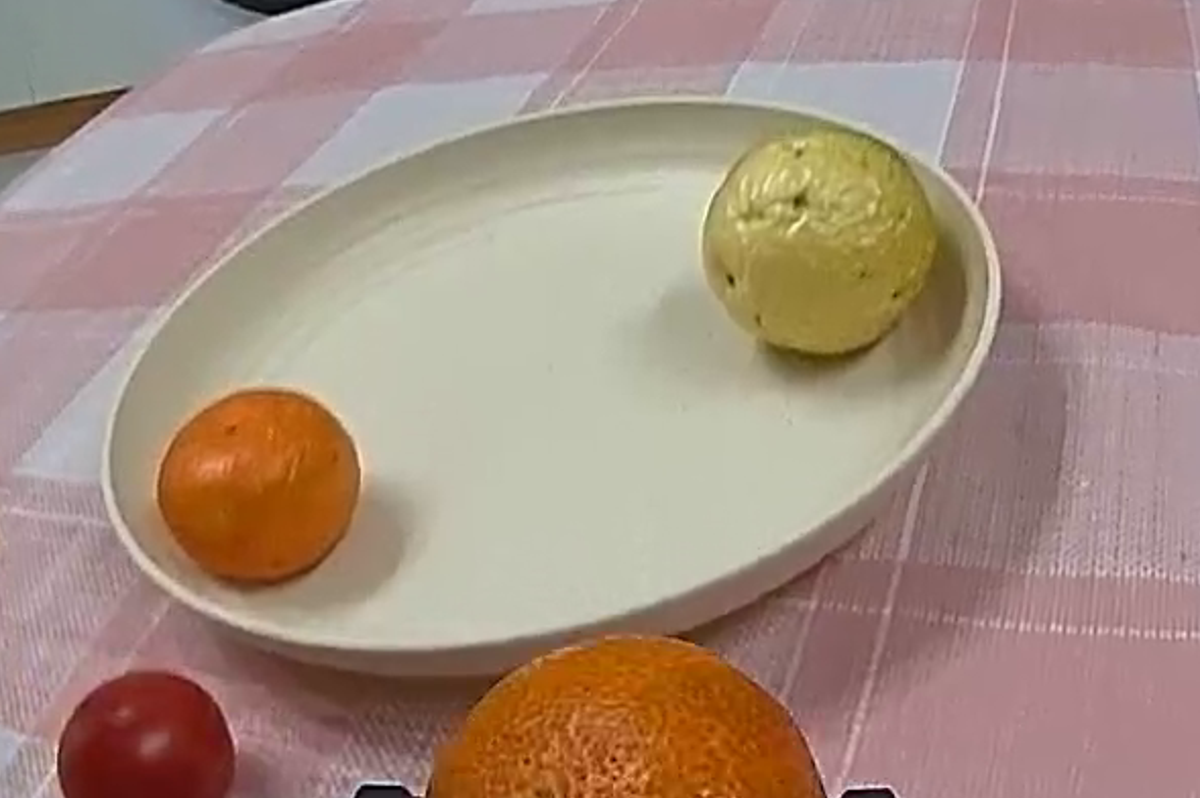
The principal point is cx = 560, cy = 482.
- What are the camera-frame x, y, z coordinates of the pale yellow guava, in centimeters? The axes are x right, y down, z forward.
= (3.9, -5.5, 23.6)
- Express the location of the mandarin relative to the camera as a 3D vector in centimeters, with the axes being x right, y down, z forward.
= (-6.9, -0.8, 23.0)
